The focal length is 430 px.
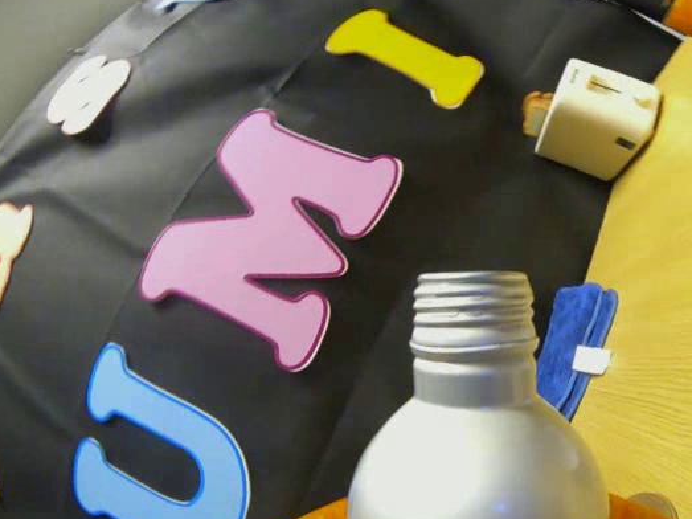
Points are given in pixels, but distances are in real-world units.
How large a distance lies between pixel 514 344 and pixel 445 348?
14mm

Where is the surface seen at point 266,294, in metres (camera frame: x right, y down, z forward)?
(-0.110, 0.051, 0.570)

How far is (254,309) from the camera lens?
565 millimetres

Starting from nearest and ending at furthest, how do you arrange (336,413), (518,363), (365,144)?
1. (518,363)
2. (336,413)
3. (365,144)

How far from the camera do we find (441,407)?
84 millimetres

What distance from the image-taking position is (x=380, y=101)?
0.666 meters

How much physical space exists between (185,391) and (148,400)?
0.067m

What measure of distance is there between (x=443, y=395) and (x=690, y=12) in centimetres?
23.2

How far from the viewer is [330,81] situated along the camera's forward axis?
68.5 cm

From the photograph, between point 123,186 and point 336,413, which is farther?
point 123,186

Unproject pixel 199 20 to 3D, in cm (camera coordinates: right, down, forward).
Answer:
(-38.4, -60.4, 78.2)

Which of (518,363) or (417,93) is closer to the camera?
(518,363)

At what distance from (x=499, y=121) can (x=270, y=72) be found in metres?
0.421

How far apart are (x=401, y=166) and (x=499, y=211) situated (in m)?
0.169

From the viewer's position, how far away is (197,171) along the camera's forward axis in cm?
65.0

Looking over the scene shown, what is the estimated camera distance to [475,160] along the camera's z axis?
2.073 ft

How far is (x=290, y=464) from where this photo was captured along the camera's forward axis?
505mm

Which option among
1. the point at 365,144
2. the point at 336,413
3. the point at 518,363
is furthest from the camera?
the point at 365,144

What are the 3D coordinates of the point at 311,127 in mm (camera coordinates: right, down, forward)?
(-66, -239, 659)

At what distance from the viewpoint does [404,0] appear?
2.392ft

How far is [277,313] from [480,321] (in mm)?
500

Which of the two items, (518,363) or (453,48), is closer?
(518,363)

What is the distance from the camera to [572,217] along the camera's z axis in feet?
1.968
